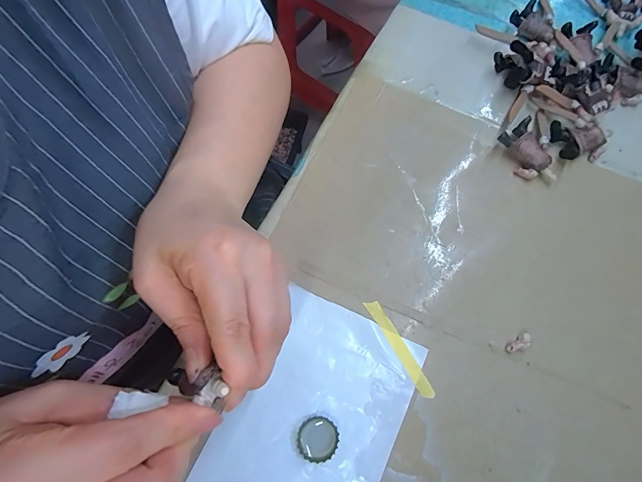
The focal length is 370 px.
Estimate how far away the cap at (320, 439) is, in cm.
26.1
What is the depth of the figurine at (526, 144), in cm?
33.3
